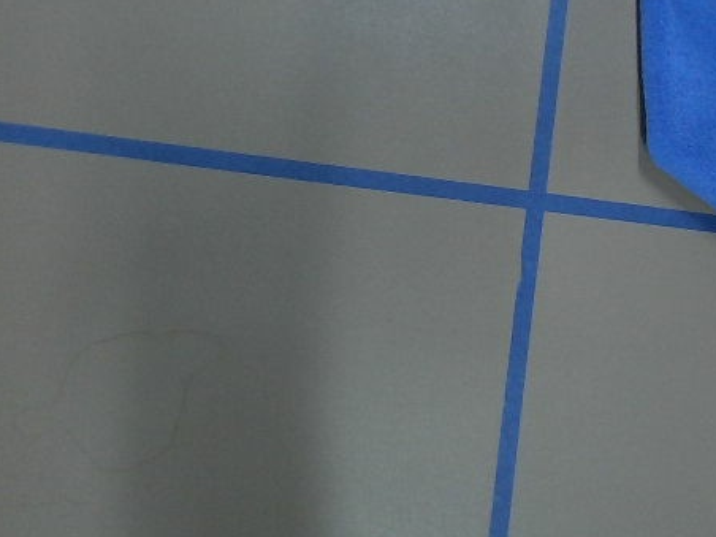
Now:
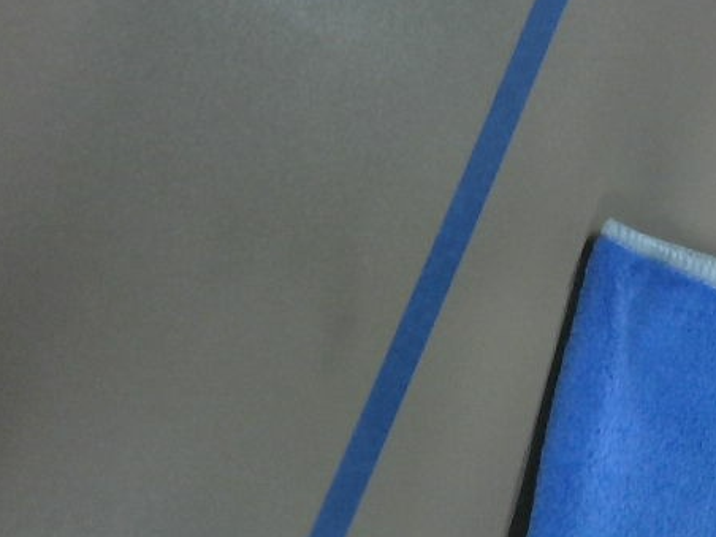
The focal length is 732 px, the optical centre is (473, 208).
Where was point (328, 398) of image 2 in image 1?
[520, 73]
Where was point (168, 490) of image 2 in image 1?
[458, 129]
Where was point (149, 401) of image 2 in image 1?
[438, 90]
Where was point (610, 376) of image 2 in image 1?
[669, 28]
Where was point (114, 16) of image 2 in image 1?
out of view
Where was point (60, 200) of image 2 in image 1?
[374, 8]
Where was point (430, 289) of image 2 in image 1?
[554, 9]
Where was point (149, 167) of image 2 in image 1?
out of view
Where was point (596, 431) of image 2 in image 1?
[670, 59]
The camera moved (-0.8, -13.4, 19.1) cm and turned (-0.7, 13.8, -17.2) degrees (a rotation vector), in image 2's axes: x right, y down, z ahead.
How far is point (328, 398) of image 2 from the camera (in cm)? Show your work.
In image 1: (520, 73)
Lens distortion: small
Without the rotation = (520, 73) rotated by (0.7, -13.8, 17.2) degrees = (385, 56)
Parallax in y = 56 - 398 = -342 px
Pixels from centre = 56 - 208 = -152 px
Depth = (focal length * move down - pixels from centre * move ahead) / parallax = (732 * (-13.4) - (-152) * 19.1) / (-342) = (-9808.8 - (-2903.2)) / (-342) = -6905.6 / (-342) = 20.2 cm
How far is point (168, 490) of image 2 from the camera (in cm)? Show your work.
In image 1: (458, 129)
Lens distortion: small
Without the rotation = (458, 129) rotated by (0.7, -13.8, 17.2) degrees = (307, 90)
Parallax in y = 90 - 490 = -400 px
Pixels from centre = 90 - 208 = -118 px
Depth = (focal length * move down - pixels from centre * move ahead) / parallax = (732 * (-13.4) - (-118) * 19.1) / (-400) = (-9808.8 - (-2253.8)) / (-400) = -7555 / (-400) = 18.9 cm
